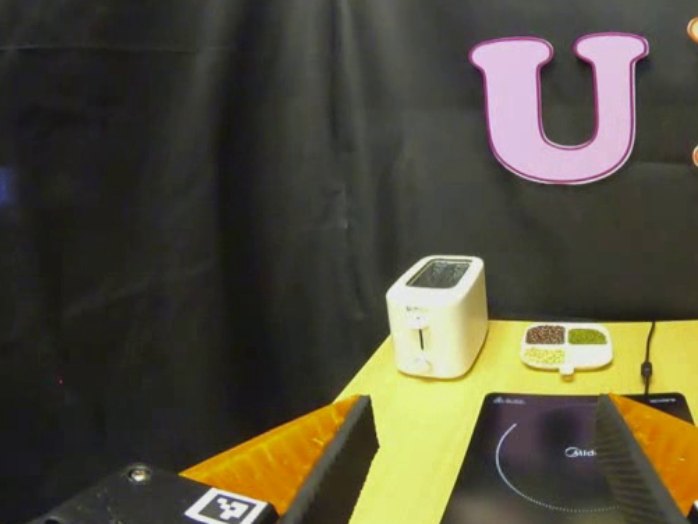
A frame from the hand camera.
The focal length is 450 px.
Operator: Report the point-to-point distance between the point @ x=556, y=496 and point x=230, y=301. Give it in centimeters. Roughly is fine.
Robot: 59 centimeters
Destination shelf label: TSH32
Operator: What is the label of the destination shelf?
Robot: TSH32
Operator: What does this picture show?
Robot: A robot gripper with orange and black fingers reaches toward a yellow table holding kitchen items in front of a black curtain.
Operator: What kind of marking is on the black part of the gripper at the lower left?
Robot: A black-and-white square marker
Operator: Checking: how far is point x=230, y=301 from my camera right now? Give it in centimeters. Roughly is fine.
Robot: 75 centimeters
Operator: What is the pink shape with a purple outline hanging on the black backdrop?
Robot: A letter U
